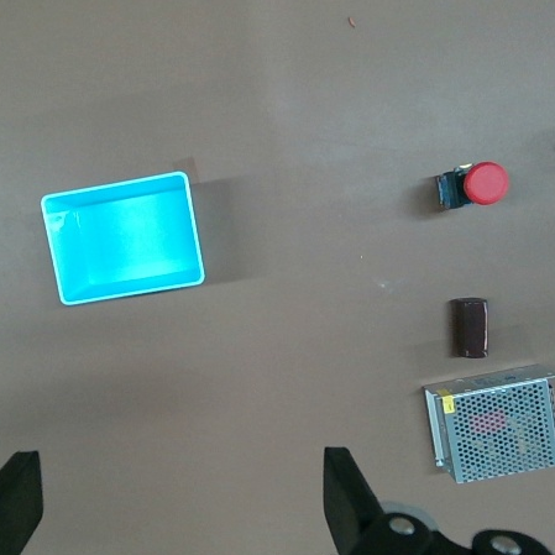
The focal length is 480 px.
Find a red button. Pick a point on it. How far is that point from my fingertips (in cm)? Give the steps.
Where the fingertips would meet: at (185, 460), depth ≈ 16.4 cm
Red button: at (487, 178), depth ≈ 43.4 cm
Forward = object depth - fingertip depth = 43.4 - 16.4 = 27.0 cm
Right of the fingertips ≈ 25.9 cm
Down from the fingertips ≈ -15.5 cm
Distance = √(forward² + right² + down²) = √(27.0² + 25.9² + (-15.5)²) = 40.5 cm
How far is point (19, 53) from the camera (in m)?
0.51
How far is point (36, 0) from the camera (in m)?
0.51
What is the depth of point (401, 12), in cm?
49.1
